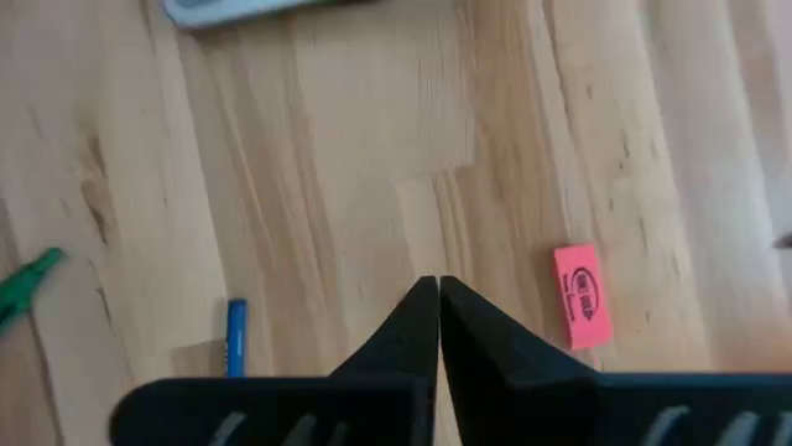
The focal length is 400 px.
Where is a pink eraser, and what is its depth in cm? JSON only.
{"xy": [587, 315], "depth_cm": 19.0}
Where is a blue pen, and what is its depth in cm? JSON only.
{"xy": [238, 305], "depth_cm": 18.4}
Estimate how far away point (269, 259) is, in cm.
18.7
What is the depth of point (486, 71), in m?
0.192
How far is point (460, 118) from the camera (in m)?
0.191
